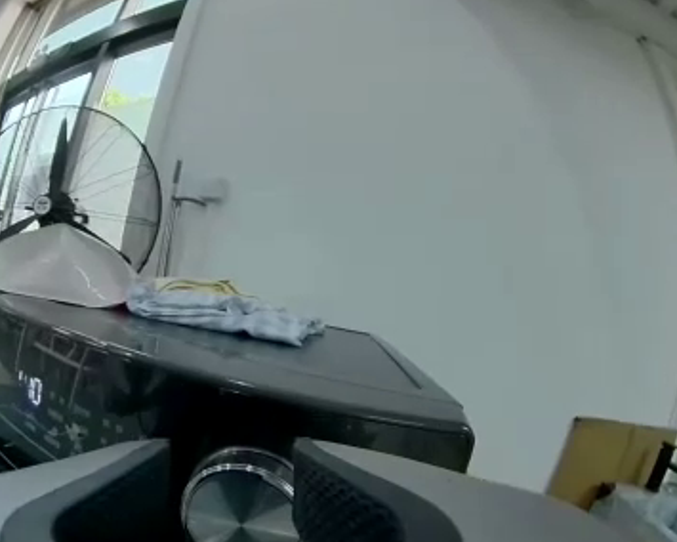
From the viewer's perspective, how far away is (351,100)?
3.086ft

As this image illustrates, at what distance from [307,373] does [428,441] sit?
0.270 ft

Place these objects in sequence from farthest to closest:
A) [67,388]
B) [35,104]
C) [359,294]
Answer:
[35,104]
[359,294]
[67,388]

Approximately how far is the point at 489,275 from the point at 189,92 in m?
1.233

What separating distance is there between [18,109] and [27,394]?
3.149 meters

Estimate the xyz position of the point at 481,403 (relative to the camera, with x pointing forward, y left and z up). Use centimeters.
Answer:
(83.6, -44.6, -37.7)

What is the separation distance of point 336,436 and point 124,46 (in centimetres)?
244.7

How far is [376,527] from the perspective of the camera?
64 mm

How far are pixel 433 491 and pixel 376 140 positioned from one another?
38.52 inches

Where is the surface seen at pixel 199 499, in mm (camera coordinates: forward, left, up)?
(101, 58, -109)

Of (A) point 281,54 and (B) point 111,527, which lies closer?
(B) point 111,527

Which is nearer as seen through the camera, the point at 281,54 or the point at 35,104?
the point at 281,54

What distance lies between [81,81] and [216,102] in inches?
61.81

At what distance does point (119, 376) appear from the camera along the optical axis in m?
0.122

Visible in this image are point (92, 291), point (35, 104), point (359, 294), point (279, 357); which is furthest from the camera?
point (35, 104)

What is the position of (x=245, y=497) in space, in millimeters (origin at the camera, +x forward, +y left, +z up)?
(104, 35, -102)

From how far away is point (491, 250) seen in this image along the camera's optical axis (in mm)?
883

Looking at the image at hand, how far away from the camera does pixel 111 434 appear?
11.6 centimetres

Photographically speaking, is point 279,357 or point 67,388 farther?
point 279,357

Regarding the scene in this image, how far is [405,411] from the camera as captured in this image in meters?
0.141

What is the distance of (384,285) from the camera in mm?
875

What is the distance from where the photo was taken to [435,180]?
907 millimetres

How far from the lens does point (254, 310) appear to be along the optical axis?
306 mm
